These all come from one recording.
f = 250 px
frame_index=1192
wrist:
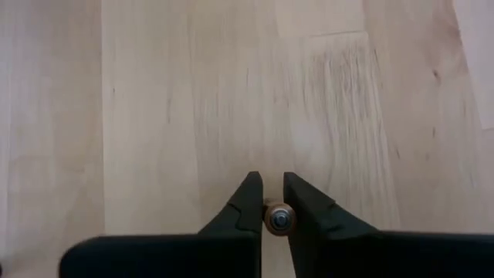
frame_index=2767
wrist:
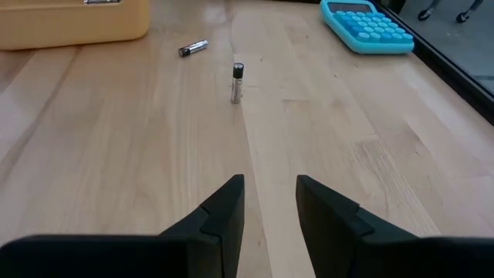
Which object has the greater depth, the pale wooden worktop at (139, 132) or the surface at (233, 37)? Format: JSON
{"answer": "surface at (233, 37)"}
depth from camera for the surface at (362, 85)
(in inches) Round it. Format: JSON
{"answer_in": 13}
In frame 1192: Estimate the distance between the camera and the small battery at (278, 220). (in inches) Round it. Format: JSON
{"answer_in": 3}
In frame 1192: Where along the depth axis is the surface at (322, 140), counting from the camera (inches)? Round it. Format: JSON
{"answer_in": 5}
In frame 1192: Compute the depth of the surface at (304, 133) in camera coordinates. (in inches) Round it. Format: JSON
{"answer_in": 5}
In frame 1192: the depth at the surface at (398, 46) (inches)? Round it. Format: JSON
{"answer_in": 5}
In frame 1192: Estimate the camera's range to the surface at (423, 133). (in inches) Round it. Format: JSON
{"answer_in": 5}
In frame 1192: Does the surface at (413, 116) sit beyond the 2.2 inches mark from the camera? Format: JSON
{"answer": true}
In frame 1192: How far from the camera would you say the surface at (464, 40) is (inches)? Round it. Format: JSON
{"answer_in": 5}
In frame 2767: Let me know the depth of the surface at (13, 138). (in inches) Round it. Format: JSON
{"answer_in": 8}
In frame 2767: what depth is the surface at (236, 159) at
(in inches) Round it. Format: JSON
{"answer_in": 9}
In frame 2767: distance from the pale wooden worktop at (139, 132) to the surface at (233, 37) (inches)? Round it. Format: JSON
{"answer_in": 9}
